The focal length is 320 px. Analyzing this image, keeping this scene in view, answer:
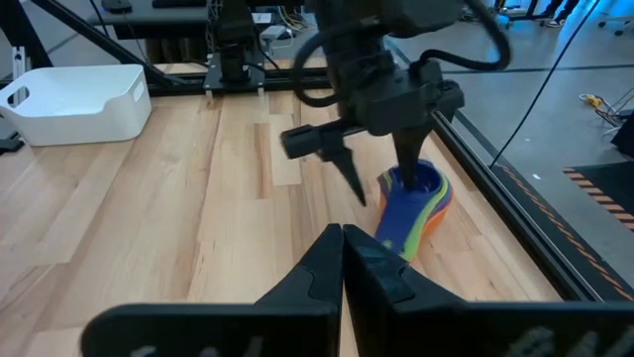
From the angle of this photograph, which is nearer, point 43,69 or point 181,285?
point 181,285

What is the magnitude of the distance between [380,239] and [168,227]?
26.1cm

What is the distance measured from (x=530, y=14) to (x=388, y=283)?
5.320 metres

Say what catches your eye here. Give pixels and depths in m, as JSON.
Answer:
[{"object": "basket", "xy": [75, 99], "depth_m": 0.579}, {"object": "blue cup", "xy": [413, 206], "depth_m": 0.333}]

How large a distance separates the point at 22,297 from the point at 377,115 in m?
0.392

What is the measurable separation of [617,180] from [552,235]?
70.7 centimetres

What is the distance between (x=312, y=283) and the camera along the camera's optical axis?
6.5 cm

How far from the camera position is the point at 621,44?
352.4 centimetres

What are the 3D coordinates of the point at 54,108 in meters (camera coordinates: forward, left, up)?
(0.567, 0.462, 0.129)

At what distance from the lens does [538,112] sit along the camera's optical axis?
2.379 m

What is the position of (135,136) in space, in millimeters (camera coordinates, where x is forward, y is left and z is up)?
(547, 306, 76)

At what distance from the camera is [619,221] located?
5.073 feet

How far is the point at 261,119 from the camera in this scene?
60.1cm

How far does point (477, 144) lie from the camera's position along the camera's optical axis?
2.050 m

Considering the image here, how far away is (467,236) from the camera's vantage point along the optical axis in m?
0.396

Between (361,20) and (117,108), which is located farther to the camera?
(117,108)

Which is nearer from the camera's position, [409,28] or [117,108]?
[409,28]

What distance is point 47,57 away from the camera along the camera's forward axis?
60.1 centimetres
